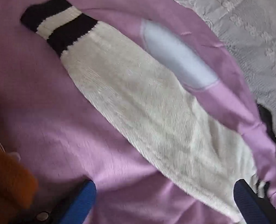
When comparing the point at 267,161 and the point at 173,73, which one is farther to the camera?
the point at 267,161

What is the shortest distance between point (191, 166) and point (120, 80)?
0.338 feet

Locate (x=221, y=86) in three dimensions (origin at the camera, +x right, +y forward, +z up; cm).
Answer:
(13.9, 25.8, 4.6)

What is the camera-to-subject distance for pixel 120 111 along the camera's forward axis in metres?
0.131

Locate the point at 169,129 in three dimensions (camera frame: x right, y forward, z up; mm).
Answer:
(29, 153, -16)

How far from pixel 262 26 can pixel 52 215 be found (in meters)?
0.646

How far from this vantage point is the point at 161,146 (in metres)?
0.139

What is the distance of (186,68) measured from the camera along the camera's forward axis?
226 millimetres

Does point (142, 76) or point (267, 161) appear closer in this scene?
point (142, 76)

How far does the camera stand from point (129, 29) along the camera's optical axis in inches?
7.48

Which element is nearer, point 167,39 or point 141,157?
point 141,157

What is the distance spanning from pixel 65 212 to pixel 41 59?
10.4 cm

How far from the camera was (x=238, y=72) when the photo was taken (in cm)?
41.5

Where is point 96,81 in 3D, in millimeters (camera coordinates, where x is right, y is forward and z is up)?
(-33, 130, 24)

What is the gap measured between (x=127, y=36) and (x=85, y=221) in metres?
0.183

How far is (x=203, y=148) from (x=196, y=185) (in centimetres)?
4.8

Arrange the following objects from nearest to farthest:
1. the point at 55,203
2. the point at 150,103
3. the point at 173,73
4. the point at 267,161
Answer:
the point at 55,203 → the point at 150,103 → the point at 173,73 → the point at 267,161

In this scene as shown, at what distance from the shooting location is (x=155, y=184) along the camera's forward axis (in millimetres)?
118

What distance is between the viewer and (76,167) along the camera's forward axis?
9.3cm

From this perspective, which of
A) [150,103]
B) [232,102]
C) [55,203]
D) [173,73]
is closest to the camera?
[55,203]

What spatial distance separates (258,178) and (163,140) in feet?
1.007

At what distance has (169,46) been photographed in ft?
0.698

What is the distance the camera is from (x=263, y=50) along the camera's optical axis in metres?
0.422
